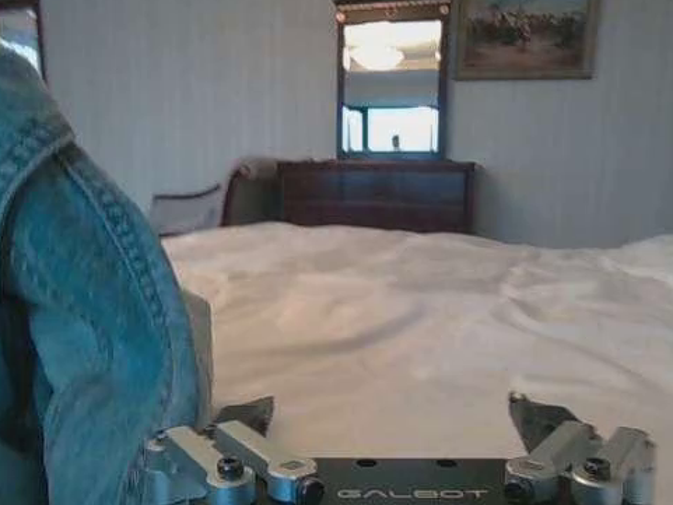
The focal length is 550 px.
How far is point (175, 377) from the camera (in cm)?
22.0
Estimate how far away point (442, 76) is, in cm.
337.6
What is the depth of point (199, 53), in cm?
379.5
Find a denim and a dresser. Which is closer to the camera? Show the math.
Denim: pixel (60, 358), depth ≈ 23.3 cm
Dresser: pixel (419, 196), depth ≈ 308.7 cm
Comparison: 23.3 < 308.7
Closer to the camera: denim
